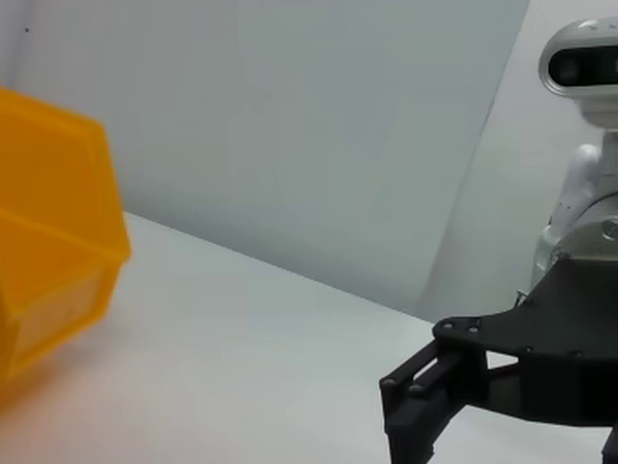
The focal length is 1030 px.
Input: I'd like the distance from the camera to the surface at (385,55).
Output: approximately 33.1 inches
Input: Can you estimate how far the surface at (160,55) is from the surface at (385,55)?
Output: approximately 7.6 inches
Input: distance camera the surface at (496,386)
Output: approximately 14.6 inches
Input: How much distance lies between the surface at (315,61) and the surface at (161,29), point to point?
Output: approximately 5.4 inches
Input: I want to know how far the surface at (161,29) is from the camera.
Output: approximately 34.5 inches
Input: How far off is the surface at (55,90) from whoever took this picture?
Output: approximately 35.5 inches
